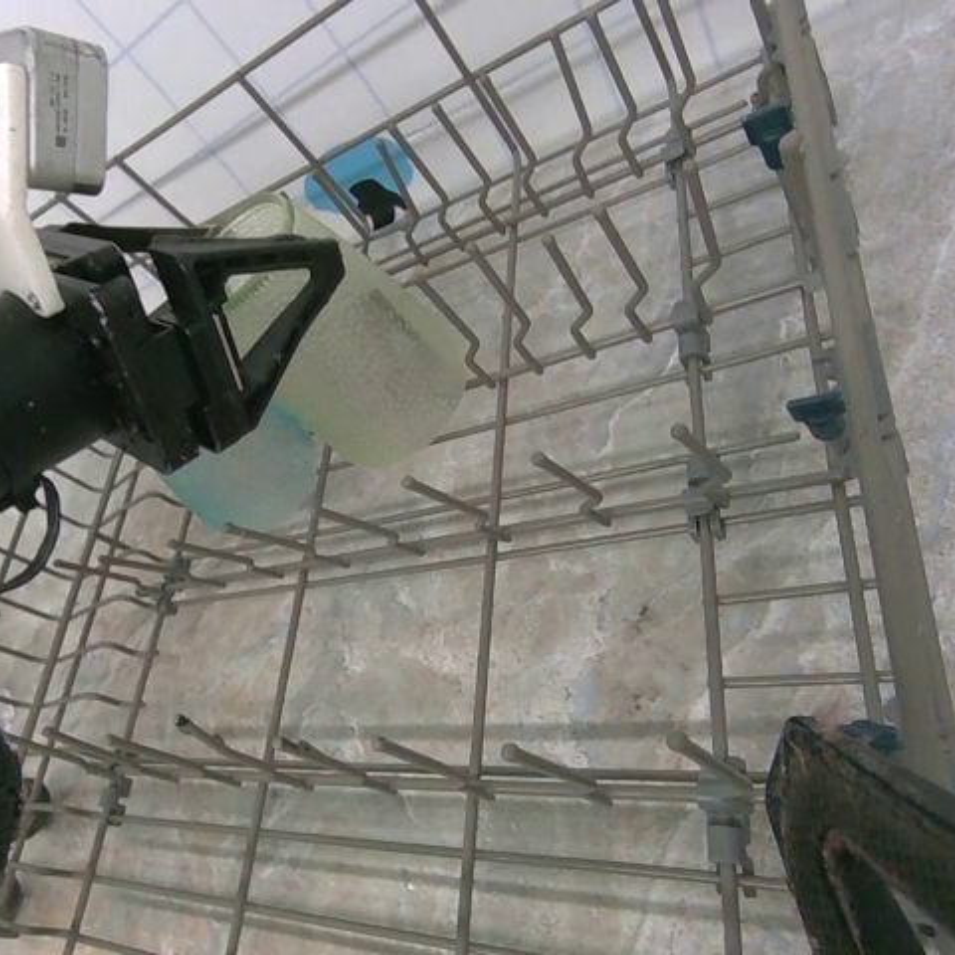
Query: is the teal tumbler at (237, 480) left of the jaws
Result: yep
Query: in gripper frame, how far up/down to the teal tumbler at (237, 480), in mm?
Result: down by 96 mm
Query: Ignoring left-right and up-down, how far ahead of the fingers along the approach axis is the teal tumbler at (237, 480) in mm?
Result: 273 mm
